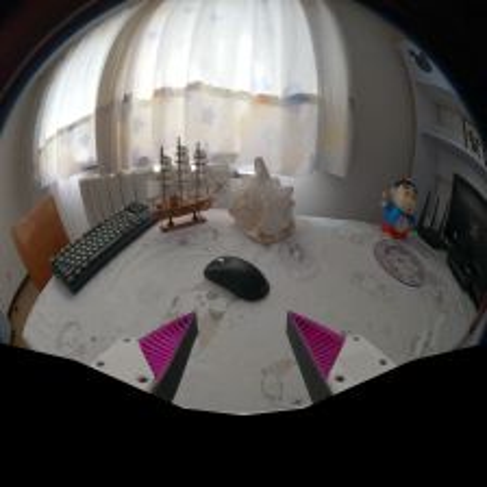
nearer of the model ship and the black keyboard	black keyboard
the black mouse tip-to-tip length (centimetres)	11.6
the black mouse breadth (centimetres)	6.1
